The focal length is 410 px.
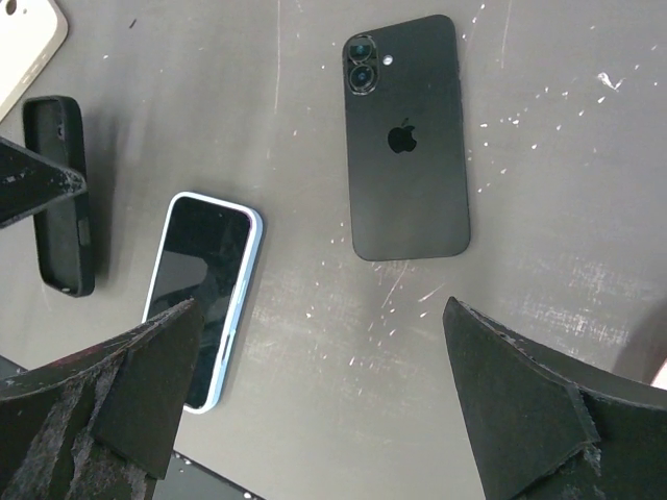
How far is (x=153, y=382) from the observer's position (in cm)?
10.7

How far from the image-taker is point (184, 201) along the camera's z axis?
0.971 ft

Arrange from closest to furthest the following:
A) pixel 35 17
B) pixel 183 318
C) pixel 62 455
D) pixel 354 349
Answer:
1. pixel 62 455
2. pixel 183 318
3. pixel 354 349
4. pixel 35 17

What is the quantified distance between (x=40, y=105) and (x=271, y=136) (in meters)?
0.177

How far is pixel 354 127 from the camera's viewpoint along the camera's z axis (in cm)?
26.2

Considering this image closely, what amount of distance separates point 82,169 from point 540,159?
1.030 feet

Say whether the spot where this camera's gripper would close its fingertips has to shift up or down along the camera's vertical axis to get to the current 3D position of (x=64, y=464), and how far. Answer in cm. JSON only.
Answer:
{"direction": "down", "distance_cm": 1.7}

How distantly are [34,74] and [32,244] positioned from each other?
15.4cm

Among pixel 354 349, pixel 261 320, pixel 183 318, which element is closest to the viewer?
pixel 183 318

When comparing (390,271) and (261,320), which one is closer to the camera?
(390,271)

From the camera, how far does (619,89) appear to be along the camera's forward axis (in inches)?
8.58

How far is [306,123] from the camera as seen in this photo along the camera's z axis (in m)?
0.279

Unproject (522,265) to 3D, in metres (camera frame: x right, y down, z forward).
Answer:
(0.108, 0.007, 0.232)

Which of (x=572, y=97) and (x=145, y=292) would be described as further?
(x=145, y=292)

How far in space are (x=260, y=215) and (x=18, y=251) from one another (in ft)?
0.831

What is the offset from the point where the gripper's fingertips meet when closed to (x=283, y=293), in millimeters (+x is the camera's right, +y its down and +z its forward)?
(-30, 7, 132)

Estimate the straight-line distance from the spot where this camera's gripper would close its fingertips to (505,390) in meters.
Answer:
0.069

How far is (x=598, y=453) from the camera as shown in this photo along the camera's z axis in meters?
0.065

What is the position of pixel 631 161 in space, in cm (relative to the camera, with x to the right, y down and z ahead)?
(15.9, -4.9, 21.5)

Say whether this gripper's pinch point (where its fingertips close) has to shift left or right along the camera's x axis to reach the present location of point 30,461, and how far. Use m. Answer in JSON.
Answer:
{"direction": "left", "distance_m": 0.044}

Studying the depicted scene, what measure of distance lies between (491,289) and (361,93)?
5.73 inches

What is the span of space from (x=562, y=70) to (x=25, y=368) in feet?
1.563

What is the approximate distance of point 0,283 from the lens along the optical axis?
0.378 m

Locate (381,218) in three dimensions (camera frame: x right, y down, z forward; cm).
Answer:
(3.0, -2.2, 25.3)

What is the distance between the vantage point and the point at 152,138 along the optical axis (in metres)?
0.323

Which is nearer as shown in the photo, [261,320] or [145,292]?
[261,320]

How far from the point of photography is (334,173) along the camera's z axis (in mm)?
271
